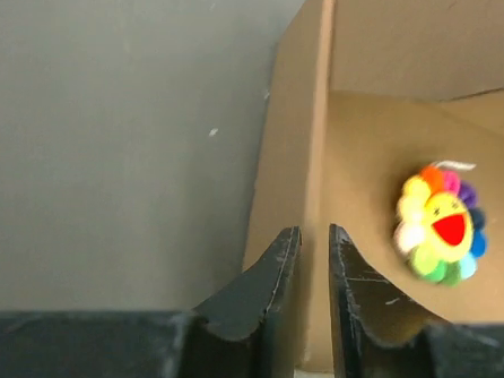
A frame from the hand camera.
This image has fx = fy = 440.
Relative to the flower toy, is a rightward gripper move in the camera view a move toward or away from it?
toward
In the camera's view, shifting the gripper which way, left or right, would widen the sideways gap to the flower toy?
left
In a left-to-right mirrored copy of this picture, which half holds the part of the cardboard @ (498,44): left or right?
left
